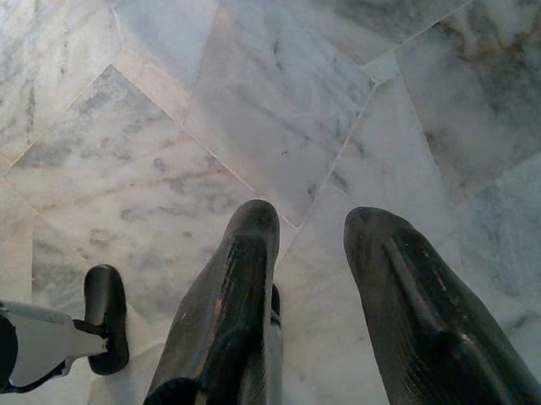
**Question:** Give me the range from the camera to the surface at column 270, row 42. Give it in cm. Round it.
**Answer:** 68

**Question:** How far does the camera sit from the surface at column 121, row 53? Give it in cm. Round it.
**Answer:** 69

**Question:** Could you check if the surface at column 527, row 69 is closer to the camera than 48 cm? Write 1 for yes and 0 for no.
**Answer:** 0

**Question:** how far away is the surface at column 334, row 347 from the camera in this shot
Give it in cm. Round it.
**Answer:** 63

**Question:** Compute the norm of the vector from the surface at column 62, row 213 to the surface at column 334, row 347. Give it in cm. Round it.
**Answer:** 59

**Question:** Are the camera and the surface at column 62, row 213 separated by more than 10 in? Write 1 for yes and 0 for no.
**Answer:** 1

